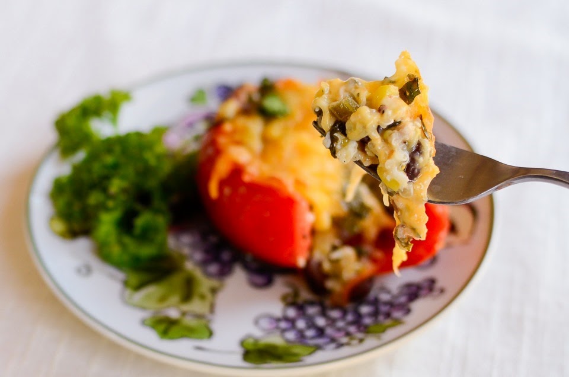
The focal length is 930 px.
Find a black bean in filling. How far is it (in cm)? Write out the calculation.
Pixel: (414, 162)
Edge pixels: (410, 180), (418, 141)
Size in pixels = √((418 − 410)² + (180 − 141)²) = 40 px
Physical size ≈ 1.2 cm
Depth = focal length × physical size / size in pixels = 930 × 1.2 / 40 = 27.9 cm
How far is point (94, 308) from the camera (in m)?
0.34
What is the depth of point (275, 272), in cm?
36.8
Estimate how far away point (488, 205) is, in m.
0.35
